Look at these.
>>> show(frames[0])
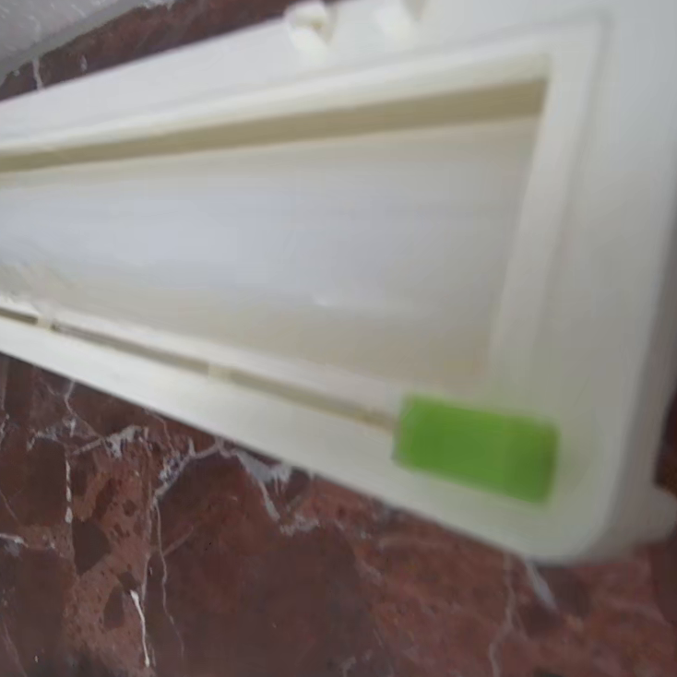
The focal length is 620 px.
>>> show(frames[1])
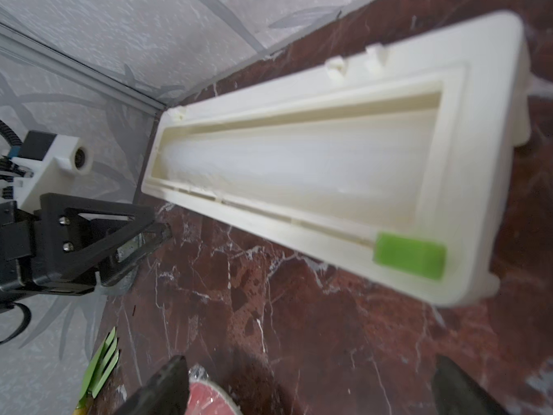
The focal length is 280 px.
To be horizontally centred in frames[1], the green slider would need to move left.
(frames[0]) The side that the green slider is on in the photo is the right.
